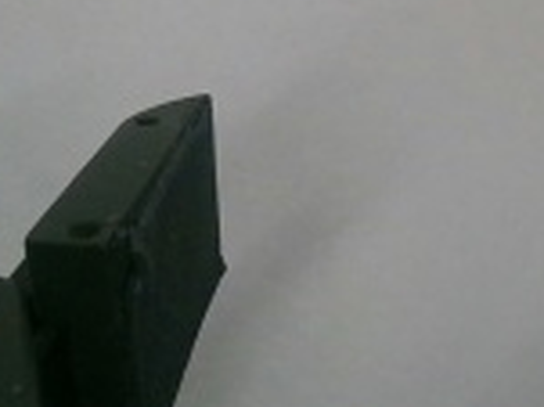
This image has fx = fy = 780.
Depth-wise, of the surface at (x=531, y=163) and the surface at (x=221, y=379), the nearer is the surface at (x=221, y=379).
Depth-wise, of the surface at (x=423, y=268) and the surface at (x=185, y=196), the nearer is the surface at (x=185, y=196).
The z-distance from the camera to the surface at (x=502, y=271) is 167 millimetres.
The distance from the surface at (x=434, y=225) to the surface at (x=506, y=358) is 31 millimetres.
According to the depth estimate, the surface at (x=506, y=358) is 160 millimetres from the camera.
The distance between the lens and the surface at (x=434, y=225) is 167 millimetres.
